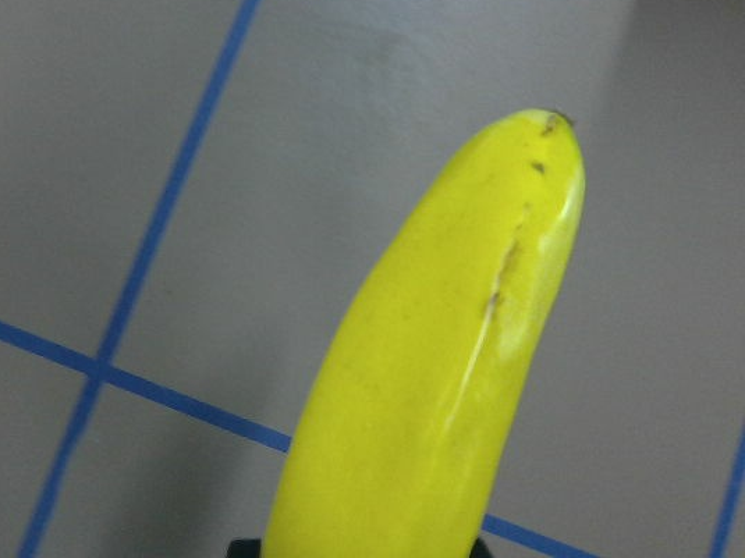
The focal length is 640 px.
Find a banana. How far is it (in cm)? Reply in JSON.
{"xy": [390, 468], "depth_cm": 12.4}
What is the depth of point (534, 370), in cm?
40.7
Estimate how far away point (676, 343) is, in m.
0.417
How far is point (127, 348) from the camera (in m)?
0.386
